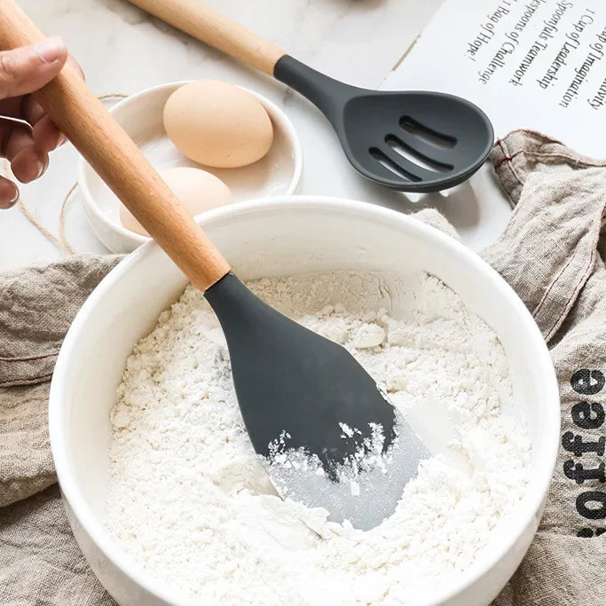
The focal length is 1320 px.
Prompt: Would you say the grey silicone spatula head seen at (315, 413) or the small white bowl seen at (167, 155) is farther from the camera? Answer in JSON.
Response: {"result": "small white bowl"}

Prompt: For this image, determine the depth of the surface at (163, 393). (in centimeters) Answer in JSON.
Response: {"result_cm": 57.6}

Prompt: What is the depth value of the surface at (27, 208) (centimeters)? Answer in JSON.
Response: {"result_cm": 68.2}

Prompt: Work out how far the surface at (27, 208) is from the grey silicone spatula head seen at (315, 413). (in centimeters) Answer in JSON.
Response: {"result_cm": 21.2}

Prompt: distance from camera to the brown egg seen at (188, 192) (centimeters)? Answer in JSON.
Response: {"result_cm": 64.4}

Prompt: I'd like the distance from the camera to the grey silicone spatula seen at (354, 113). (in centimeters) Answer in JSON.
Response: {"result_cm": 70.0}

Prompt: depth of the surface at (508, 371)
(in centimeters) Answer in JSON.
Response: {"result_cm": 56.0}

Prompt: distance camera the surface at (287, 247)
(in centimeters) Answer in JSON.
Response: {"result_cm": 59.7}

